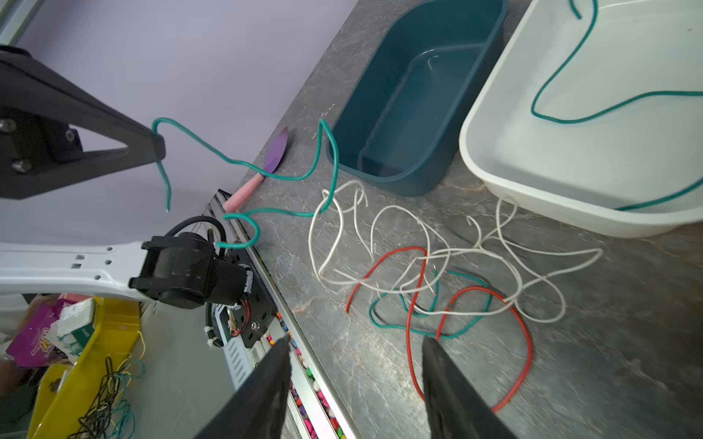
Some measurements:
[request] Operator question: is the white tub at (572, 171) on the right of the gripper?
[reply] Yes.
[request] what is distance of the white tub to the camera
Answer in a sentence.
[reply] It's roughly 22.0 centimeters from the lens.
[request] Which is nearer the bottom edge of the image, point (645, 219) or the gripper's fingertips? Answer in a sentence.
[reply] The gripper's fingertips are closer to the bottom edge than point (645, 219).
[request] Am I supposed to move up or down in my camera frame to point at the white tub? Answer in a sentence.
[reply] That's a move up.
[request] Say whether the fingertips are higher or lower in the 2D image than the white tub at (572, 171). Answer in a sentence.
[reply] The fingertips are lower in the 2D image.
